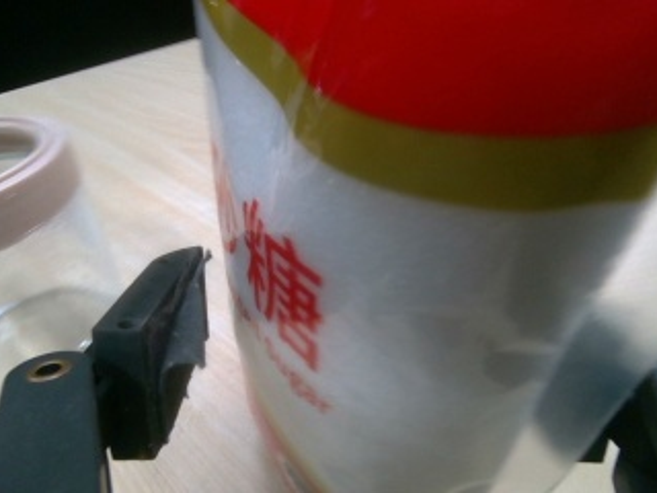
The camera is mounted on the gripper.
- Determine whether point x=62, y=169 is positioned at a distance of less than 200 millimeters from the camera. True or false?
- True.
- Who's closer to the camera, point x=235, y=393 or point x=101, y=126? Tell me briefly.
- Point x=235, y=393 is closest.
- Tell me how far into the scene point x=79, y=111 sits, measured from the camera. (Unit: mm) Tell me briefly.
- Estimated at 419 millimeters.
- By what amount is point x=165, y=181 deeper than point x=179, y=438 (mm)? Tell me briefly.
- Roughly 149 millimeters.
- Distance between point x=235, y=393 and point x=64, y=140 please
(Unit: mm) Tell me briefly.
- Best guess: 114 millimeters.
